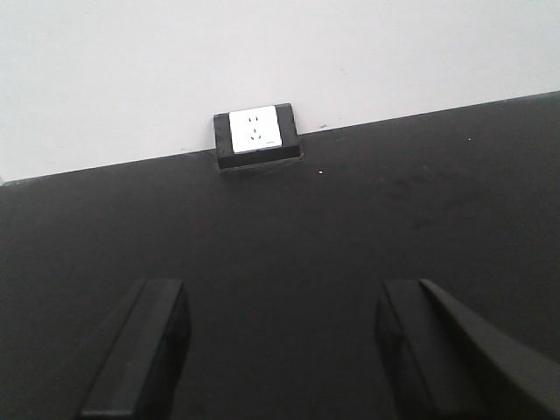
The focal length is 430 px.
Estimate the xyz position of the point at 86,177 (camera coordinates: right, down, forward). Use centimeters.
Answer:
(-35.6, -3.6, 79.8)

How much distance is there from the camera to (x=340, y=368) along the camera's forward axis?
1.345 ft

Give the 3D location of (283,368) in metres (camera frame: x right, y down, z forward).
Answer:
(0.003, 0.166, 0.418)

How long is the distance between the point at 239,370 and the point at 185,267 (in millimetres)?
176

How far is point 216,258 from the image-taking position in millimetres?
564

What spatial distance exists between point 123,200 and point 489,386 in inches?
27.63

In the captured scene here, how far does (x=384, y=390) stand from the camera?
0.387 metres

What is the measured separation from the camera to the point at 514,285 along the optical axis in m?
0.465

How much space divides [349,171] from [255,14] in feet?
0.980

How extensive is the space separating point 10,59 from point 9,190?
236 mm

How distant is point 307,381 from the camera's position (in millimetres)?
404

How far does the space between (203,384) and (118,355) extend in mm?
367

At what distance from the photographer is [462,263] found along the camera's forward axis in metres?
0.500

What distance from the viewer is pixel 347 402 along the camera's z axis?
1.255 ft

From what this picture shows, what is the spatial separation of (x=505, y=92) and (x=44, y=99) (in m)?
0.838

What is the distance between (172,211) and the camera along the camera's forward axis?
0.670 metres

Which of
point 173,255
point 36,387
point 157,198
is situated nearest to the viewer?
point 36,387

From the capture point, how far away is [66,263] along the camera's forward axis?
1.950ft

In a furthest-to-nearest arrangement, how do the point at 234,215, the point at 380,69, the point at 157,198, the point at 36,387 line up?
1. the point at 380,69
2. the point at 157,198
3. the point at 234,215
4. the point at 36,387

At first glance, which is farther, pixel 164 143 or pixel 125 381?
pixel 164 143

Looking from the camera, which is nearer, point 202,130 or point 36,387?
point 36,387

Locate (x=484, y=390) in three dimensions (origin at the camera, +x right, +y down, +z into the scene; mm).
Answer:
(36, 34, 76)

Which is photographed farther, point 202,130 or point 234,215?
point 202,130
